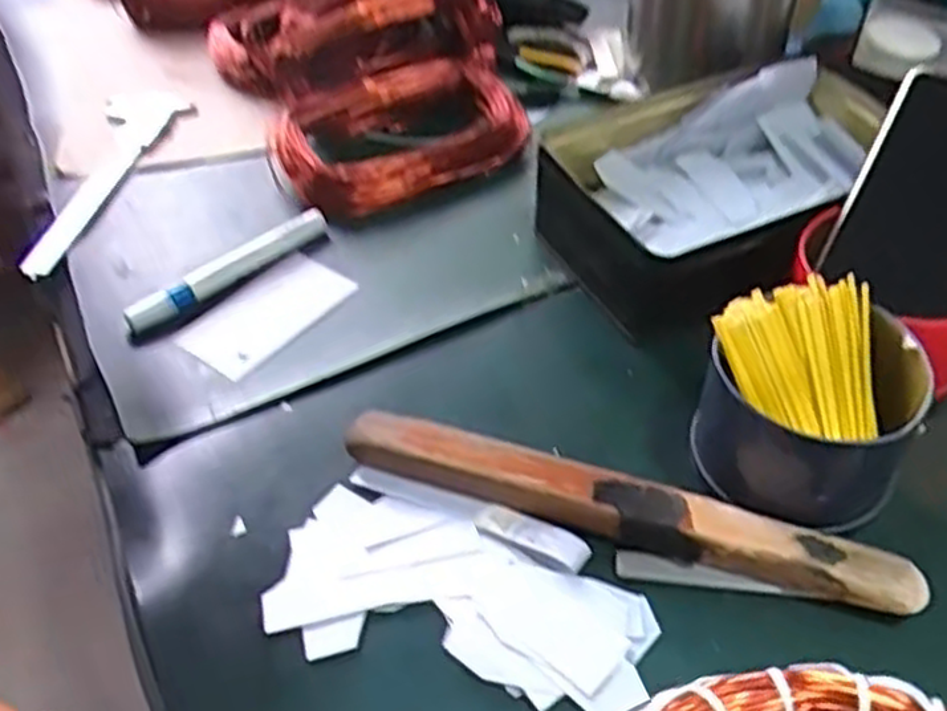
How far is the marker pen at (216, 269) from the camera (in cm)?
57.9
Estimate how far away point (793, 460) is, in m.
0.406
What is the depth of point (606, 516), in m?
0.427
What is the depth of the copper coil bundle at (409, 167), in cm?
66.4
